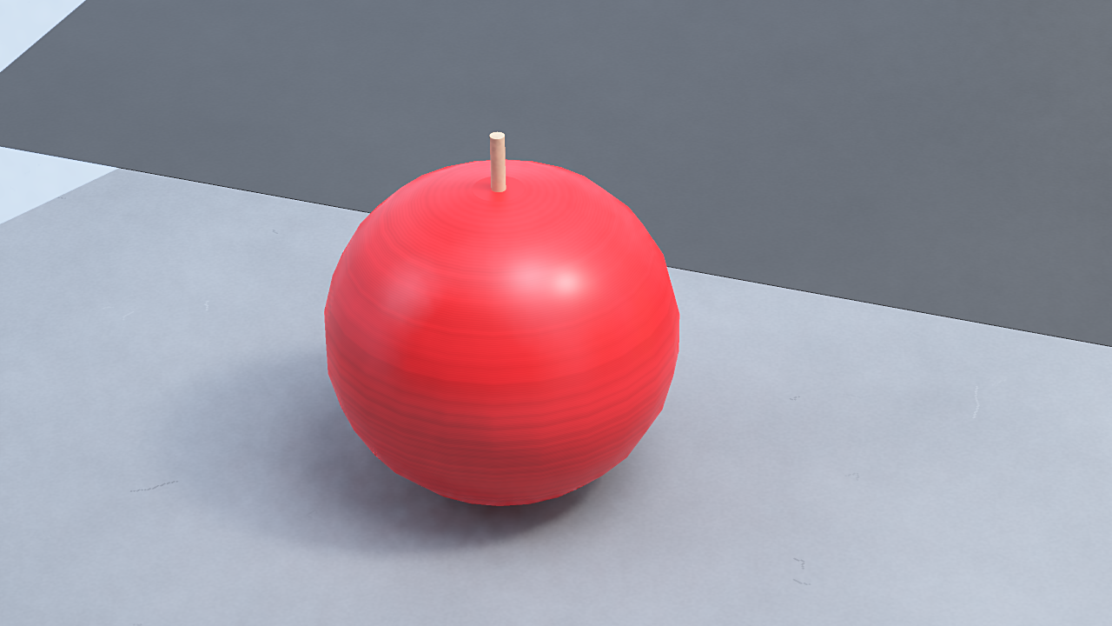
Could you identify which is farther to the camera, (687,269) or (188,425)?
(687,269)

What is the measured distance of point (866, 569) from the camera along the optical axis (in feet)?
1.476

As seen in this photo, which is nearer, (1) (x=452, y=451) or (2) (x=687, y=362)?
(1) (x=452, y=451)

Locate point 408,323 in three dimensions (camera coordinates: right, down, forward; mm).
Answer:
(-24, 2, 435)

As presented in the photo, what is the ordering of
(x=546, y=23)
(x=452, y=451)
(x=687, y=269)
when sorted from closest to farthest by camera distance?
(x=452, y=451) → (x=687, y=269) → (x=546, y=23)

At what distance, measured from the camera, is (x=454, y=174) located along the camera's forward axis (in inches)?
17.85

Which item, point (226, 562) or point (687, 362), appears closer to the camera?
point (226, 562)

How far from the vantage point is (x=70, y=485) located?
1.551 feet

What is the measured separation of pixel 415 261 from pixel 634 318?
38 mm

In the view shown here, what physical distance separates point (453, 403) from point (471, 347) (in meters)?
0.010

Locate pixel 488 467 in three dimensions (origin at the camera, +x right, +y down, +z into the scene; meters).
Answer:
(-0.011, 0.026, 0.441)

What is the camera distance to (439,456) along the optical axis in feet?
1.448

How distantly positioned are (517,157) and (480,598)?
0.499 ft

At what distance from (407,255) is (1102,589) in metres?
0.129

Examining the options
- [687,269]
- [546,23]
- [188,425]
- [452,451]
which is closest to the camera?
[452,451]

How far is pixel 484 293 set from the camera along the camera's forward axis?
43.2 cm

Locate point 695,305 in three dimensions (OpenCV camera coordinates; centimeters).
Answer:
(2.7, -0.1, 52.2)

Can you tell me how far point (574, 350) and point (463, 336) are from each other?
0.018 meters

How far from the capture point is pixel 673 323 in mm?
453

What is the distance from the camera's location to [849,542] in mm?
456

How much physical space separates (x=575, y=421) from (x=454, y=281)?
3.1 centimetres

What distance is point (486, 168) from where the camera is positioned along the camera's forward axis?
454mm

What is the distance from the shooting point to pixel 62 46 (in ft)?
2.035
